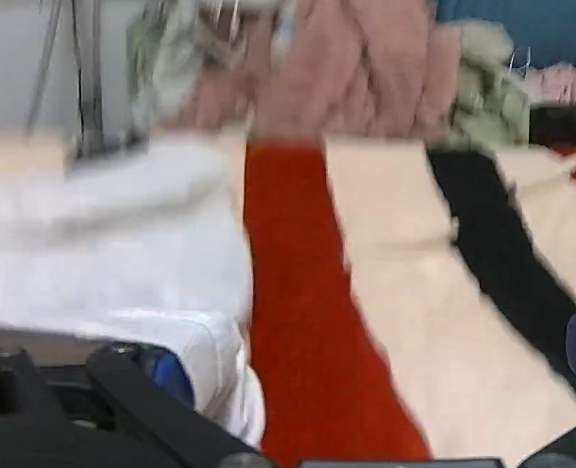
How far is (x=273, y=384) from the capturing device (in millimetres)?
295

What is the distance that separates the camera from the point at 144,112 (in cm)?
120.8

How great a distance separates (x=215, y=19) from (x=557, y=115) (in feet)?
2.649

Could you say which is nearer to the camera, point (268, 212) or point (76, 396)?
point (76, 396)

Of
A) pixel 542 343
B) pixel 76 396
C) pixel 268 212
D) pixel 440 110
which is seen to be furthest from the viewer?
pixel 440 110

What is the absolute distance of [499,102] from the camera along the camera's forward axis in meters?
1.228

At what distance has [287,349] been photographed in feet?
1.063

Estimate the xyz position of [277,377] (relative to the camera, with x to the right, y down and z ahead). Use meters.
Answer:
(-0.008, 0.083, 0.301)

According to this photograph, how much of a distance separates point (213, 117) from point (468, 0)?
3.369ft

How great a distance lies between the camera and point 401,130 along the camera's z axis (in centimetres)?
114.5

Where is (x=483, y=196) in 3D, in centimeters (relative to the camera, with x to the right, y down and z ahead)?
(20.6, -3.9, 53.0)

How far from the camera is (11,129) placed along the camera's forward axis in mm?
1588

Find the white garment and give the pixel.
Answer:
(58, 248)

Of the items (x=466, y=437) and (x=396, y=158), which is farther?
(x=396, y=158)

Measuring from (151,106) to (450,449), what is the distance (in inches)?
43.41

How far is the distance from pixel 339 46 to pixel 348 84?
0.083 m

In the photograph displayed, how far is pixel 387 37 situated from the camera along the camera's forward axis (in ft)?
3.547

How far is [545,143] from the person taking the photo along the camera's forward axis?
110.0cm
